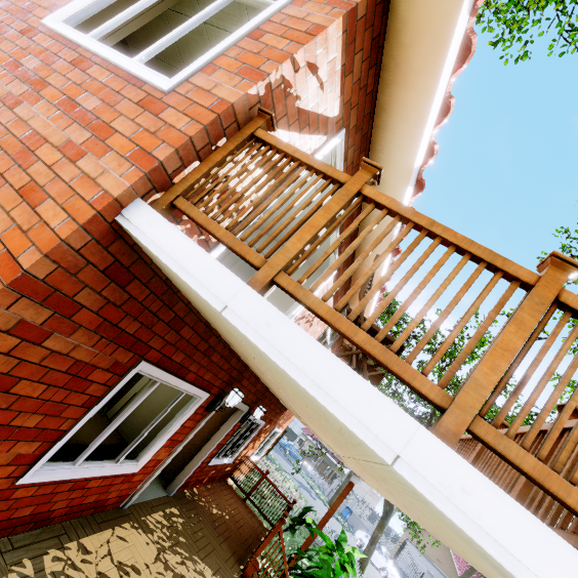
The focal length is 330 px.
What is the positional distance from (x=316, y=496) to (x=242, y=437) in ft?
92.7

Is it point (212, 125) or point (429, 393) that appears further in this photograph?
point (212, 125)

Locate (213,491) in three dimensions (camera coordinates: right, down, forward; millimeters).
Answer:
(-1966, 5241, 8312)

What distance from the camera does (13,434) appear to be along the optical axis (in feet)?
7.77

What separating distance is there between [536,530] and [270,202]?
1890mm

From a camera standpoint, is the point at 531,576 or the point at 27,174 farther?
the point at 27,174

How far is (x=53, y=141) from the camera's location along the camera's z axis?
2.25 metres

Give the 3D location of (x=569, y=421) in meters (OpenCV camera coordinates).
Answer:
(1.90, 0.91, 2.31)

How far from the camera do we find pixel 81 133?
2251 millimetres

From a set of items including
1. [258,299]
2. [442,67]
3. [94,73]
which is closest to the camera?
[258,299]

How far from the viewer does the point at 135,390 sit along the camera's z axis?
542 centimetres

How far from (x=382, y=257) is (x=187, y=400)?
4.62 m

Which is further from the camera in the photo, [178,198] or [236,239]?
[178,198]

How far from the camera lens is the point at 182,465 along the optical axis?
6689mm

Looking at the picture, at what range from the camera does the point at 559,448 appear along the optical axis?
7.32 ft

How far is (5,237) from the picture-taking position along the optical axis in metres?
1.89

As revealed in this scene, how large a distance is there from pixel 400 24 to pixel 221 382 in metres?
4.72

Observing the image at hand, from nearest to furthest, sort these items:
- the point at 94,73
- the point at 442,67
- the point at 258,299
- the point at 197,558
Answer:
the point at 258,299 < the point at 94,73 < the point at 442,67 < the point at 197,558

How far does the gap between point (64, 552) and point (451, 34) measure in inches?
244

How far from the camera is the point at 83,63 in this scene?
267cm

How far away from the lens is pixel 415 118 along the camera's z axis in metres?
3.47

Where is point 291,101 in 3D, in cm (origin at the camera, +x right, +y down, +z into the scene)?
(1, -149, 264)

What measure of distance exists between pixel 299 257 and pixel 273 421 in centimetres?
939
